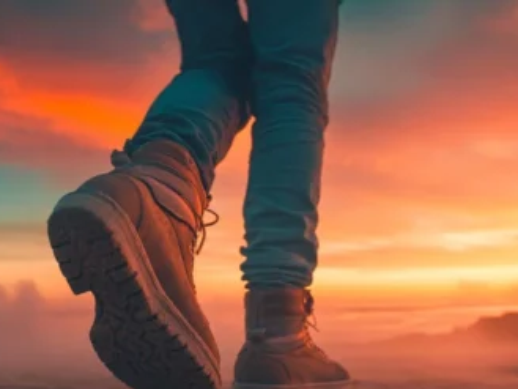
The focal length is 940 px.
What's the distance from my viewpoint to the tan boot @ <142, 273>? Measure in inches. No need to be exact.
36 inches
I'm checking: the boot heel @ <71, 248> further than 60 inches from the camera? Yes or no?
no
Report the depth value at point <285, 320>. Measure in inches. No need to be exact.
46 inches
So how far away from us is point <255, 76> in this picture? Measure in inches. No need to be exact.
47 inches
What's the distance from my viewpoint to point <147, 307>? Measure in inches. No need to be exact.
35 inches
Tell me how far it is between the boot heel @ <71, 248> and the tan boot @ <142, 273>. Measure in inches. No need to be exact.
3 inches
